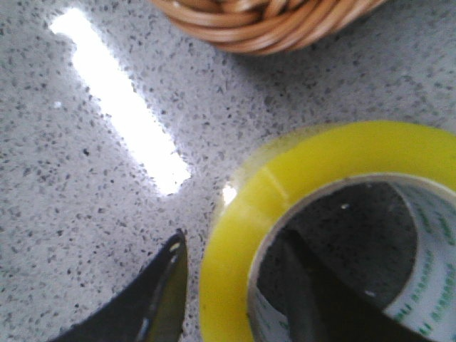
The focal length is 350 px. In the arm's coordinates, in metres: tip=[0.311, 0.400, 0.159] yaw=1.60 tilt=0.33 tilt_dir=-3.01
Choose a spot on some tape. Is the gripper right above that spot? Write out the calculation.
Tape: pixel (304, 165)
Where the gripper would land: (232, 258)
Error right in the picture ~ 0.022 m
Error up in the picture ~ 0.031 m
Picture right, in the arm's axes = (cos(yaw), sin(yaw)) = (cos(1.60), sin(1.60)) = (-0.029, 1.000)
Picture up, in the arm's axes = (-sin(yaw), cos(yaw)) = (-1.000, -0.029)
Move = error right * picture right + error up * picture up = 0.022 * (-0.029, 1.000) + 0.031 * (-1.000, -0.029) = (-0.032, 0.021) m
New position = tip + move = (0.311, 0.400) + (-0.032, 0.021) = (0.279, 0.421) m
Distance to move = sqrt((-0.032)**2 + 0.021**2) = 0.038 m
Lined up (within 0.02 m)? 0.038 >= 0.02, so no
